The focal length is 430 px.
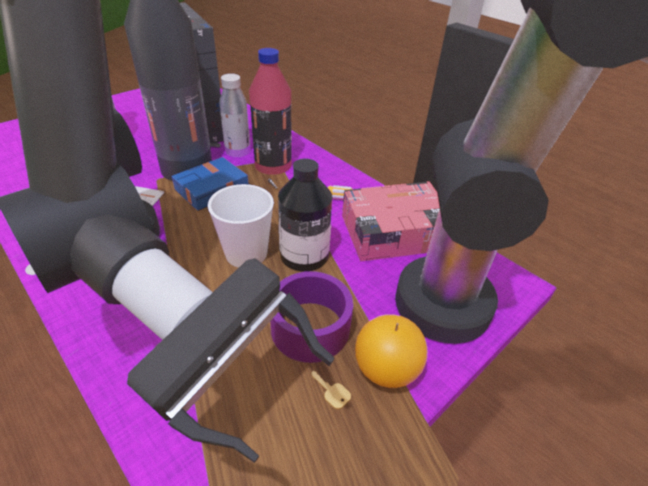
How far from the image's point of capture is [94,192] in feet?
1.112

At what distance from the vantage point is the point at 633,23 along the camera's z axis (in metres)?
0.276

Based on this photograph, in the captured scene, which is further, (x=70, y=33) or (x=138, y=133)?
(x=138, y=133)

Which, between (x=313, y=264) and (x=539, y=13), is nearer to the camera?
(x=539, y=13)

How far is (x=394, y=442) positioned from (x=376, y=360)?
78 millimetres

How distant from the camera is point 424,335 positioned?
50.0 centimetres

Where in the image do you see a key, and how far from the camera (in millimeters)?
(334, 393), 443 millimeters

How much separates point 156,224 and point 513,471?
1.118 m

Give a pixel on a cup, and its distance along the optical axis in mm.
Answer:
[242,233], 524 mm

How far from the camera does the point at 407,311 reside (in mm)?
504

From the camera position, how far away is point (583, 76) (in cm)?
31.5

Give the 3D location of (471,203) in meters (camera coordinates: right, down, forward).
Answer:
(0.129, -0.034, 0.378)

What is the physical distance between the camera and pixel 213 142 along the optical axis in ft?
2.673

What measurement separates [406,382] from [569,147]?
8.456 ft

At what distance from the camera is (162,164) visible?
0.703 metres

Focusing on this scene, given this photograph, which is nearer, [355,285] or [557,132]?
[557,132]

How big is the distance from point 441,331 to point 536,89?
10.55 inches

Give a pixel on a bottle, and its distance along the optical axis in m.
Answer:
(304, 218), 0.514 m

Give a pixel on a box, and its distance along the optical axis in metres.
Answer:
[390, 219], 0.585 metres

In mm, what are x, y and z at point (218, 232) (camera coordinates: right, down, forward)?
(-132, -14, 541)

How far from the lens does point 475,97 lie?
162.5 cm
